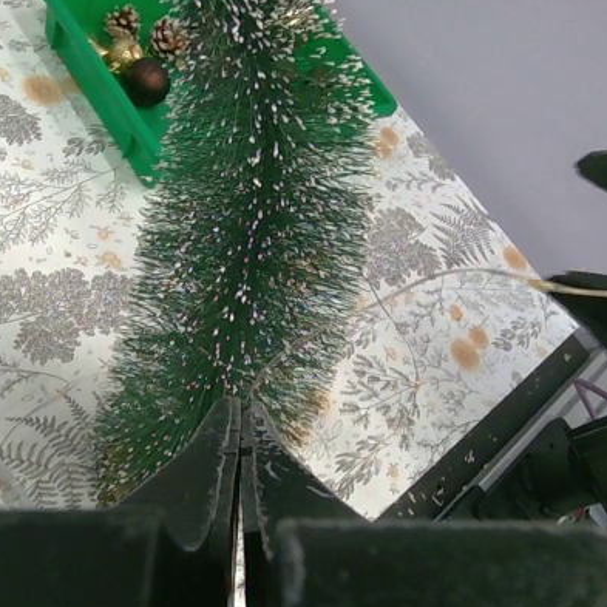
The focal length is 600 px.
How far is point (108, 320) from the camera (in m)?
0.51
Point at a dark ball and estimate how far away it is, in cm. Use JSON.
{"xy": [145, 81], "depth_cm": 61.5}
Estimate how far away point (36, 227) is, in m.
0.52
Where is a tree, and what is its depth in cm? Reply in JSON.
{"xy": [255, 220], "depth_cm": 20.9}
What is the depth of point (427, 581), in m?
0.04
